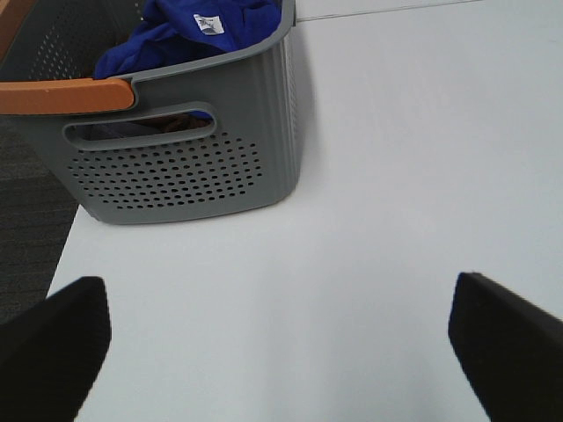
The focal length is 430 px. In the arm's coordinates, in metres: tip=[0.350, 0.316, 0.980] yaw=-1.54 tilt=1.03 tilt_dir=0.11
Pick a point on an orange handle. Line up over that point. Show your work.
Orange handle: at (66, 95)
Where the gripper would land: below the image
Error right in the image ≈ -0.158 m
Error up in the image ≈ 0.193 m
Image right, in the arm's axes = (cos(yaw), sin(yaw)) = (cos(-1.54), sin(-1.54)) = (0.031, -1.000)
Image up, in the arm's axes = (-sin(yaw), cos(yaw)) = (1.000, 0.031)
Move = error right × image right + error up × image up = -0.158 × (0.031, -1.000) + 0.193 × (1.000, 0.031) = (0.188, 0.164) m
New position = tip + move = (0.350, 0.316) + (0.188, 0.164) = (0.538, 0.480) m
Distance to move = √(0.188² + 0.164²) = 0.249 m
Lined up to begin with (within 0.02 m)? 0.249 ≥ 0.02, so no
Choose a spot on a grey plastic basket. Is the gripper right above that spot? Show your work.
Grey plastic basket: at (185, 167)
Where the gripper would land: below the image
Error right in the image ≈ -0.102 m
Error up in the image ≈ 0.206 m
Image right, in the arm's axes = (cos(yaw), sin(yaw)) = (cos(-1.54), sin(-1.54)) = (0.031, -1.000)
Image up, in the arm's axes = (-sin(yaw), cos(yaw)) = (1.000, 0.031)
Move = error right × image right + error up × image up = -0.102 × (0.031, -1.000) + 0.206 × (1.000, 0.031) = (0.203, 0.108) m
New position = tip + move = (0.350, 0.316) + (0.203, 0.108) = (0.553, 0.424) m
Distance to move = √(0.203² + 0.108²) = 0.230 m
Lined up (within 0.02 m)? 0.230 ≥ 0.02, so no
